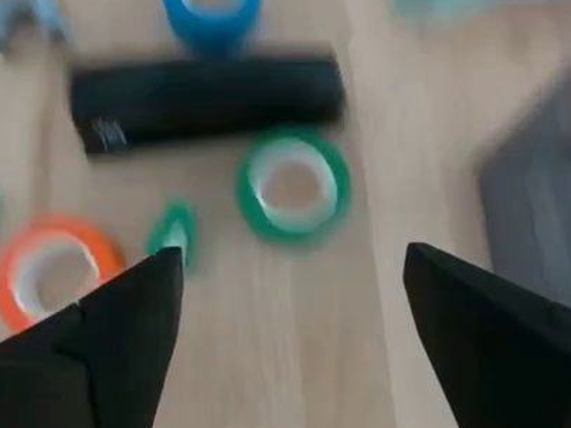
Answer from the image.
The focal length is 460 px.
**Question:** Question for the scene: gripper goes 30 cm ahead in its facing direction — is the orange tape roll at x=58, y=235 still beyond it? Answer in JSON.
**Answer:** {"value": false}

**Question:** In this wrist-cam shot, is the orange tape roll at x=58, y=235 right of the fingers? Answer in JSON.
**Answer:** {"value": false}

